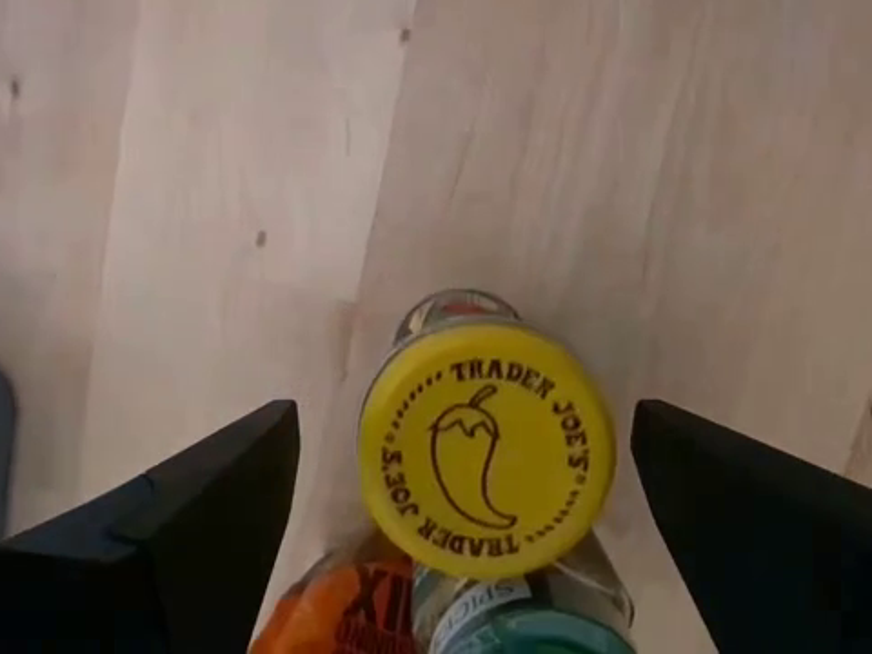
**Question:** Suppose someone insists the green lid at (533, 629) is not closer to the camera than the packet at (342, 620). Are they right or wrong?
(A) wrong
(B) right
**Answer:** A

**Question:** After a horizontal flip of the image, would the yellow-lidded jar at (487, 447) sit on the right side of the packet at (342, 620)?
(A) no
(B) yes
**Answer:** A

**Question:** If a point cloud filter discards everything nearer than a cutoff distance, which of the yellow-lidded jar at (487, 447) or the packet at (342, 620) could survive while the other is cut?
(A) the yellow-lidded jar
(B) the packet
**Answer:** B

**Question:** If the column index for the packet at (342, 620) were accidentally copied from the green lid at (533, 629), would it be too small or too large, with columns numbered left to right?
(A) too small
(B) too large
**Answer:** B

